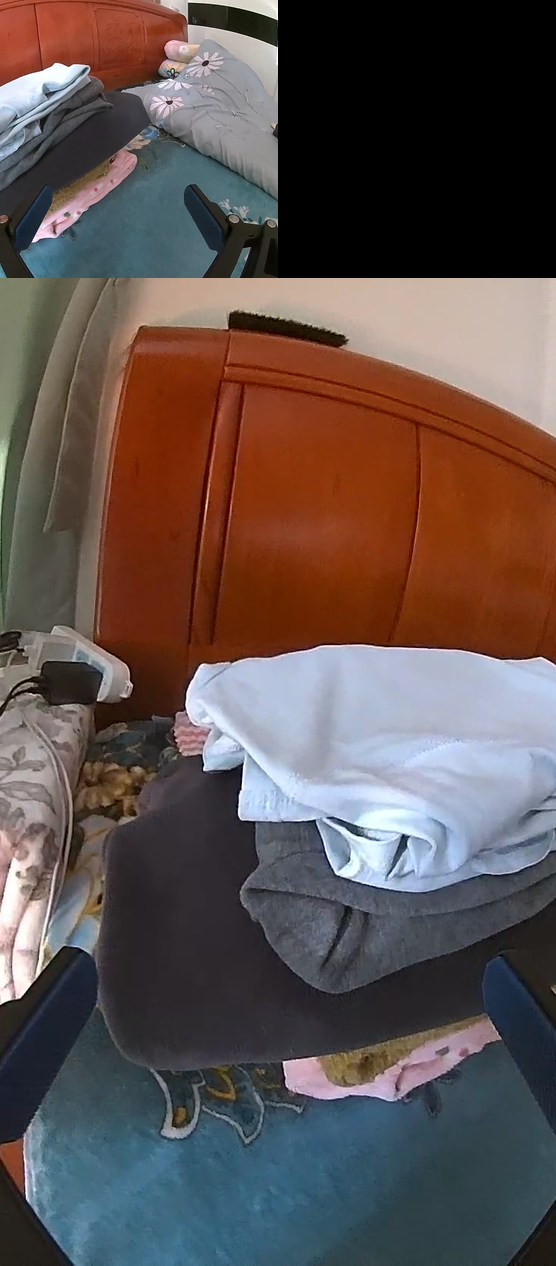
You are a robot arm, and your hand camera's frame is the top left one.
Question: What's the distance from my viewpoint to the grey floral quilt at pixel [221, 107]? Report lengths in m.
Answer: 0.587 m

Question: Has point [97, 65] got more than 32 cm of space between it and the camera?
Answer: yes

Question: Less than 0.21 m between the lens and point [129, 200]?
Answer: no

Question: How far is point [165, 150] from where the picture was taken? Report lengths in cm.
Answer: 44.9 cm

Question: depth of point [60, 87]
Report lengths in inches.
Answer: 6.2 in

